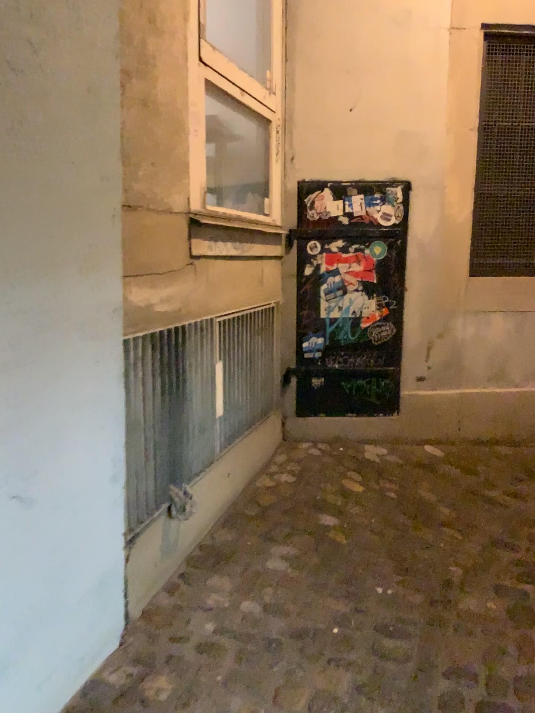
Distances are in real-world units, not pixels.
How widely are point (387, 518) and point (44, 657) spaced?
151cm

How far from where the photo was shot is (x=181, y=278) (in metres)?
2.07

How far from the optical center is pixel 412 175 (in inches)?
121

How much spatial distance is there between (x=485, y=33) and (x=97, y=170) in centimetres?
254

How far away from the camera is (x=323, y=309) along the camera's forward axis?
3160mm

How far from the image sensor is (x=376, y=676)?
5.49ft

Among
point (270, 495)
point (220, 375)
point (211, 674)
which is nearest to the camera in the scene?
point (211, 674)

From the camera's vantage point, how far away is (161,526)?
6.41 feet

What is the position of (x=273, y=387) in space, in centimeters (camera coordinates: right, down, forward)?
(4, 20, 314)

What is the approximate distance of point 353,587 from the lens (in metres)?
2.06

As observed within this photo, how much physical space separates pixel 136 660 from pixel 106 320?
972 millimetres

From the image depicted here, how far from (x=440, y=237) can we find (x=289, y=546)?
179cm

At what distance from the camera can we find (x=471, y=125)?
3.05 meters

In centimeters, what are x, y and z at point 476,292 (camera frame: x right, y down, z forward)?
(114, -30, 322)

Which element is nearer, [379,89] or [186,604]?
[186,604]

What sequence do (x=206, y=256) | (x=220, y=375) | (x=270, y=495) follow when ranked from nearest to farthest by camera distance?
(x=206, y=256)
(x=220, y=375)
(x=270, y=495)

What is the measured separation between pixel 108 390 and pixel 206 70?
4.25 ft

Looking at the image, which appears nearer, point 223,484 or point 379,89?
point 223,484

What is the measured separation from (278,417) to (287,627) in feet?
4.70

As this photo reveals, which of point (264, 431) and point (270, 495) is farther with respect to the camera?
point (264, 431)

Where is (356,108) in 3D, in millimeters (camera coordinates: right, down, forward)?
(457, -1214, 3010)

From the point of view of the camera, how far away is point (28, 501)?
136cm

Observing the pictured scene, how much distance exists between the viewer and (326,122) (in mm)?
3014
